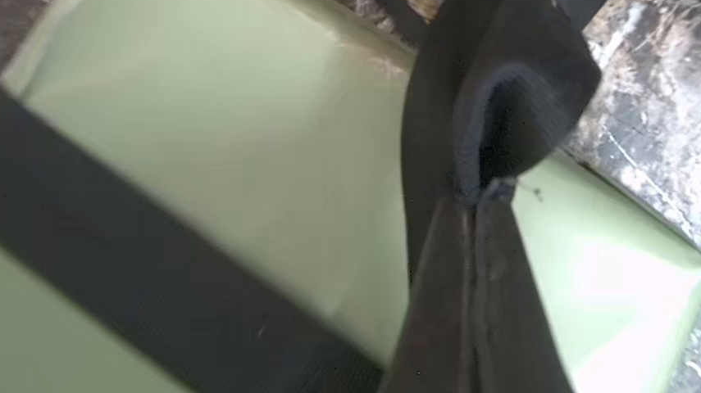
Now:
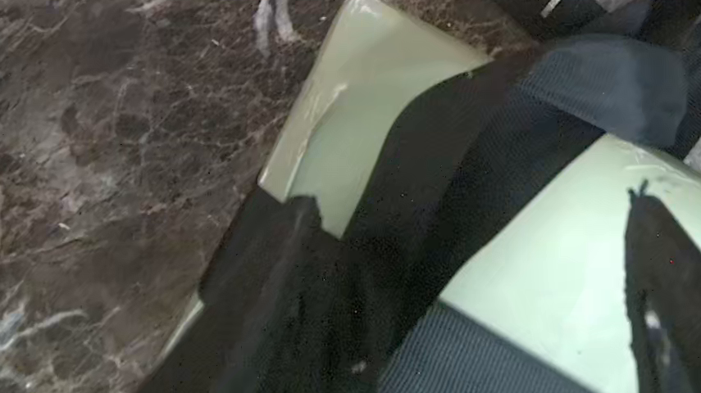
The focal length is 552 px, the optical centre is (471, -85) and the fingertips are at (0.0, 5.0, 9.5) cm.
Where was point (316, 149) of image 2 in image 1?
[60, 46]
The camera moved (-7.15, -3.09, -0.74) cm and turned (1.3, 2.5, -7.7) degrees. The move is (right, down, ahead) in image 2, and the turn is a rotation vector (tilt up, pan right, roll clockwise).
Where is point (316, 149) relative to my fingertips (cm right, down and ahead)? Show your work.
Same point in image 1: (60, 46)
Lens distortion: small
Without the rotation = (60, 46) rotated by (-1.3, -2.5, 7.7) degrees = (4, 4)
Shift in x = 4 - 316 = -312 px
Pixels from centre = 4 - 471 = -467 px
Depth = (focal length × move right - pixels from centre × move ahead) / shift = (552 × (-7.15) - (-467) × (-0.74)) / (-312) = (-3946.8 - 345.58) / (-312) = -4292.38 / (-312) = 13.8 cm
Right of the camera ≈ -3.9 cm
Down from the camera ≈ 5.5 cm
From the fingertips = (right, down, depth) - fingertips = (-3.9, 5.5, 13.8) - (0.0, 5.0, 9.5) = (-3.9, 0.5, 4.3) cm
Would the fingertips close on that exact spot? no
